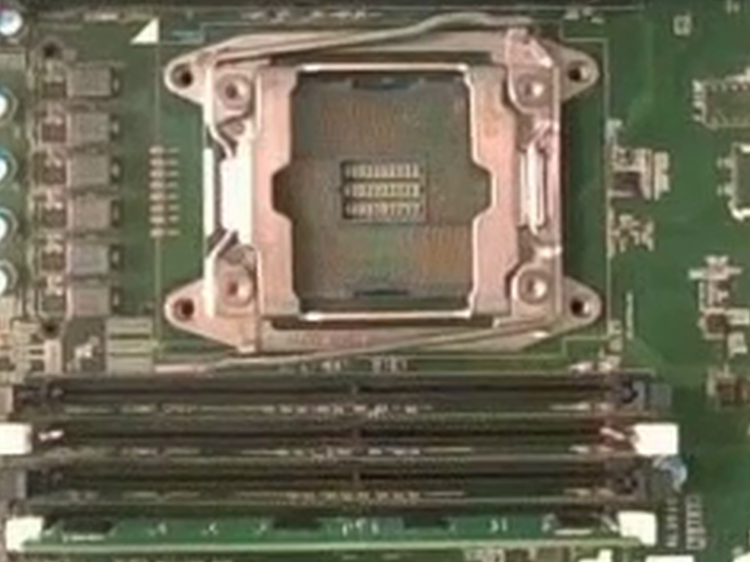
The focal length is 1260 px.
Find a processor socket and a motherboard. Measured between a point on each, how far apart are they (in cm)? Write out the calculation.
Processor socket: at (379, 160), depth ≈ 29.8 cm
Motherboard: at (287, 217), depth ≈ 29.7 cm
Difference across the image ≈ 2.6 cm
Depth difference = 29.8 − 29.7 = 0.1 cm
Total distance = √(difference across the image² + depth difference²) = √(2.6² + 0.1²) = 2.6 cm
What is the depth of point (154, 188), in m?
0.300
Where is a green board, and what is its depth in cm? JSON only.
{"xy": [745, 122], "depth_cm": 30.1}
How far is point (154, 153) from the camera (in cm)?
30.1
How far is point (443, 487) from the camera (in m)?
0.297
